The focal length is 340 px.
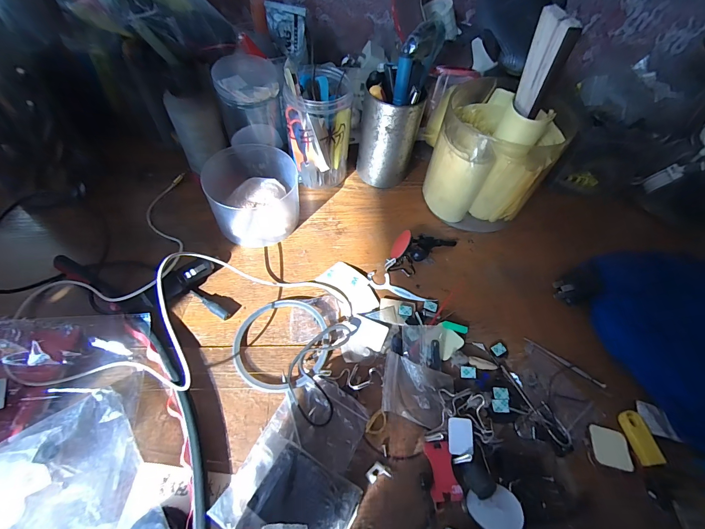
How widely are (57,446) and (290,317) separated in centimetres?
18.5

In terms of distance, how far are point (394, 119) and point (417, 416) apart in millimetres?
289

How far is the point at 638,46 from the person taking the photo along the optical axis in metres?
0.49

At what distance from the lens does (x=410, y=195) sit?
0.43 m

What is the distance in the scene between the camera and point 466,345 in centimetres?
31.9

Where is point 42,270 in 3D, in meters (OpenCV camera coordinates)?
(-0.328, 0.006, 0.357)

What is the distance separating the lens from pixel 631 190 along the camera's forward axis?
1.460 feet

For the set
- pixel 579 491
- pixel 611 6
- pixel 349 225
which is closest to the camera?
pixel 579 491

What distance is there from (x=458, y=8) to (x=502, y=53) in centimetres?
15.3

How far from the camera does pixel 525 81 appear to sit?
0.31 metres

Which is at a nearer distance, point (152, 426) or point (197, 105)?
point (152, 426)

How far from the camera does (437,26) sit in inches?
12.99

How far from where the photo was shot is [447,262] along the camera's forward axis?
0.37 meters

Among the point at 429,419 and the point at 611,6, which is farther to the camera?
the point at 611,6

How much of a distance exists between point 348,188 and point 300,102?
123mm

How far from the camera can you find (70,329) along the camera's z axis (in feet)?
0.92

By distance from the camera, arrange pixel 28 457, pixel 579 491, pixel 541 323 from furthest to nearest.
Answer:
1. pixel 541 323
2. pixel 579 491
3. pixel 28 457

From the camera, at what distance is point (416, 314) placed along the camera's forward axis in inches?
13.01

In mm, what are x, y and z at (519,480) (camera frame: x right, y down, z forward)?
(127, 163, 256)

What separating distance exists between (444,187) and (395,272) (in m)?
0.11

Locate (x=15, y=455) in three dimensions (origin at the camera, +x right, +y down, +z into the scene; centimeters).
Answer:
(-21.7, 12.3, 21.7)

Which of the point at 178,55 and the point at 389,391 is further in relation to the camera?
the point at 178,55

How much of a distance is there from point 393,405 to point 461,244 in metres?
0.21
